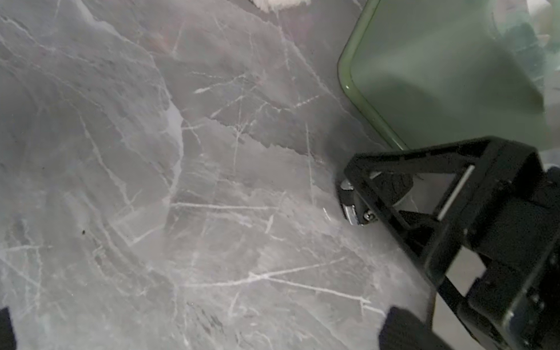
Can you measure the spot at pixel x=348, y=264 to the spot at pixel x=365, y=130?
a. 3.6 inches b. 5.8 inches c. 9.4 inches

a

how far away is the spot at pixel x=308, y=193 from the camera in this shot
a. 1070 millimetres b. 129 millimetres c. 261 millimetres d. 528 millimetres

c

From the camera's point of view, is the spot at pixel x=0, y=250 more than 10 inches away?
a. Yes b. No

b

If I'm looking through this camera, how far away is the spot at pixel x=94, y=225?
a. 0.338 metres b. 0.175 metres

b

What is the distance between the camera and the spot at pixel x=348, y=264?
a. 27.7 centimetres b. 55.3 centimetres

a

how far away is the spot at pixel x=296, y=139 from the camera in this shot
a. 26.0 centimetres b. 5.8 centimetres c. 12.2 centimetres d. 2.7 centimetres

a

